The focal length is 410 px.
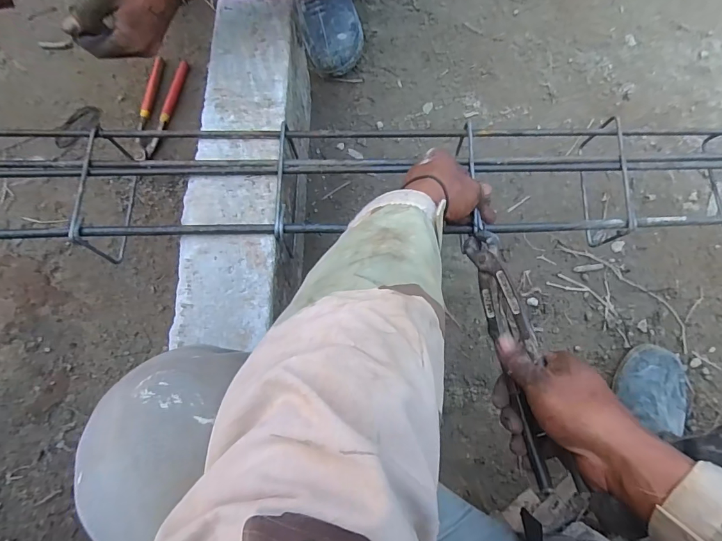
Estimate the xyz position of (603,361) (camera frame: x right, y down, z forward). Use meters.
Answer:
(0.371, 0.139, 0.630)

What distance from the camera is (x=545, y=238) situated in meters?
0.664

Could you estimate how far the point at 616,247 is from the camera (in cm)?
66.3

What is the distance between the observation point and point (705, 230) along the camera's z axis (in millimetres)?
668

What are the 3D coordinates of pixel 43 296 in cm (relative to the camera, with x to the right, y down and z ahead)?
(-45.9, 3.7, 59.6)

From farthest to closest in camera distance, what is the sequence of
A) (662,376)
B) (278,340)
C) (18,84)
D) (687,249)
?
1. (18,84)
2. (687,249)
3. (662,376)
4. (278,340)

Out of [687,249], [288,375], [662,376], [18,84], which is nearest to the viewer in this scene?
[288,375]

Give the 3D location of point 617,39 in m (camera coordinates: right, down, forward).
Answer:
(0.468, -0.420, 0.752)

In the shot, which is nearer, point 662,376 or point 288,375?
point 288,375

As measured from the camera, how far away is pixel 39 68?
748 millimetres

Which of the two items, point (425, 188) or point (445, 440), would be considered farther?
point (445, 440)

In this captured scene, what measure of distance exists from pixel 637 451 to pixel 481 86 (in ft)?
2.097

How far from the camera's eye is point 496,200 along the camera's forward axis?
683 mm

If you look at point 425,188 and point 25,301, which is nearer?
point 425,188

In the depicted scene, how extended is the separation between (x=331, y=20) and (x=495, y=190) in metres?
0.401

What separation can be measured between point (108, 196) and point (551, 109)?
76.6 cm

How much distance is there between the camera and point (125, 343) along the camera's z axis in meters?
0.600

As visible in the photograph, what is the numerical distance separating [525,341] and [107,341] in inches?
22.09

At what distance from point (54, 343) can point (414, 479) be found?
0.611 m

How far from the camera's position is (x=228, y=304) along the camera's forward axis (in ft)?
1.398

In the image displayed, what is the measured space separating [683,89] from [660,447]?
0.722m

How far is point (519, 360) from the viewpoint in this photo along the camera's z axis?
0.354 meters

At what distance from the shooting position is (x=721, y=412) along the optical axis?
2.019 ft
